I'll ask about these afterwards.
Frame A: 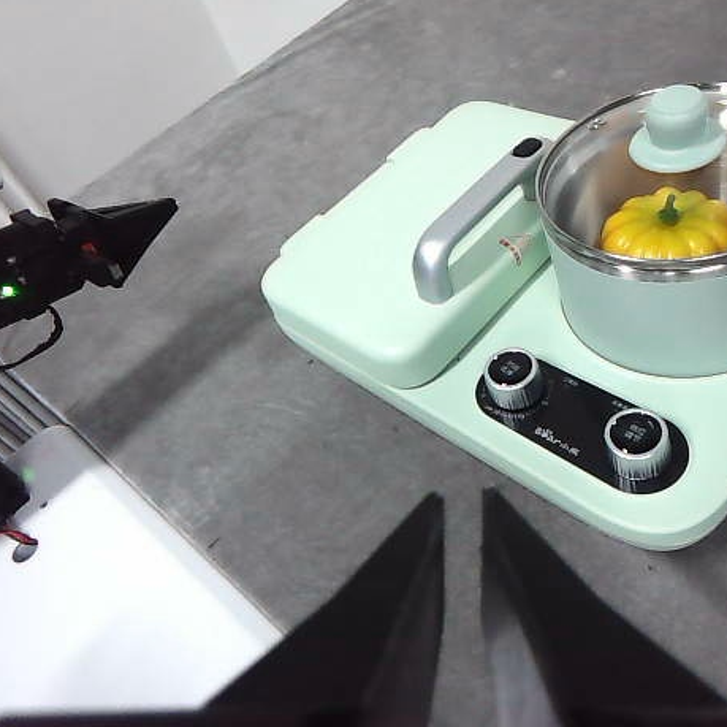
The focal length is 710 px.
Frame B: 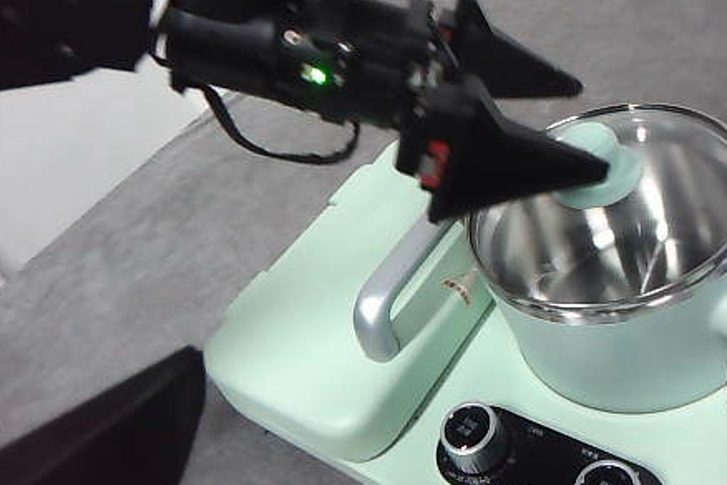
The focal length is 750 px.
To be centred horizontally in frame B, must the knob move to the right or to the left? left
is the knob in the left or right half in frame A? right
